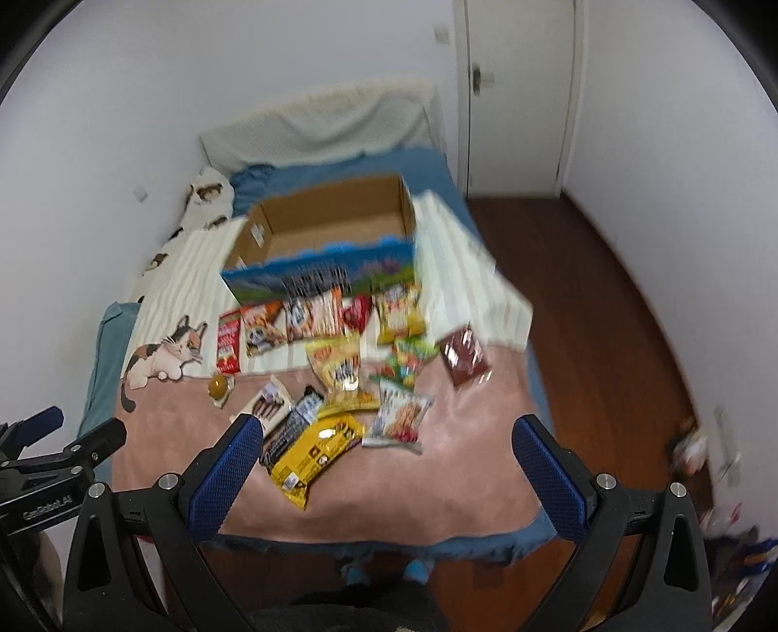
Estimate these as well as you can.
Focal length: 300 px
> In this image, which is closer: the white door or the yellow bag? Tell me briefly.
Going with the yellow bag.
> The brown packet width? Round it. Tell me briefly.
That'd be about 6 centimetres.
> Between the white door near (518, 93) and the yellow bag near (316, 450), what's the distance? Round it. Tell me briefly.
Straight line: 210 centimetres.
